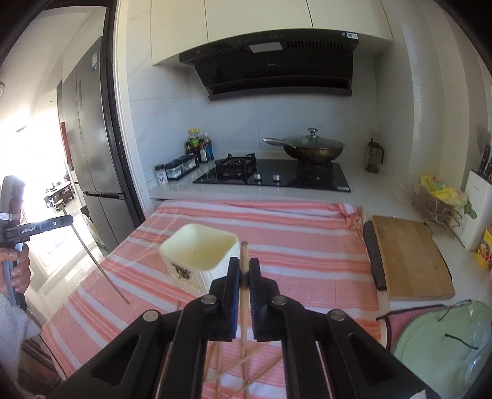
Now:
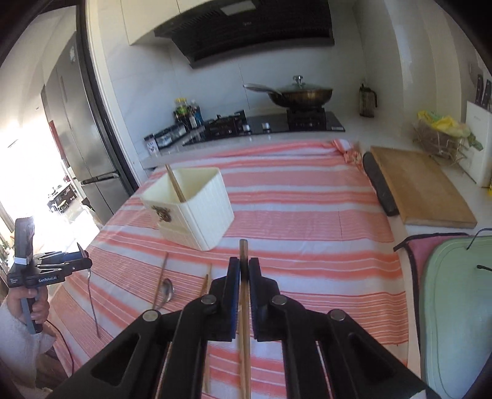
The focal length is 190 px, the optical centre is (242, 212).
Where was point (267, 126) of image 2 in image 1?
[277, 178]
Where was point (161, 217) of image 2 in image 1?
[180, 275]
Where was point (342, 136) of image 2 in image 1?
[347, 199]
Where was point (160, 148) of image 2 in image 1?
[169, 179]
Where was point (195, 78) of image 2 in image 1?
[211, 111]
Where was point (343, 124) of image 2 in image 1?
[349, 182]
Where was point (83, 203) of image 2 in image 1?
[82, 210]
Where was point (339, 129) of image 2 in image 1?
[345, 189]
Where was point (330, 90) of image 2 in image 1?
[341, 147]
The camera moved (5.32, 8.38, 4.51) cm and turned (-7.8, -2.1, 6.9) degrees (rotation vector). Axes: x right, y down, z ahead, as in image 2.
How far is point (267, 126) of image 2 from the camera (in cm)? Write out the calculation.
Same point in image 1: (277, 178)
Lens distortion: too large to triangulate
Depth: about 74.0 cm
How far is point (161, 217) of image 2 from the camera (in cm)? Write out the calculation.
Same point in image 1: (180, 275)
Lens distortion: too large to triangulate
Depth: about 35.5 cm
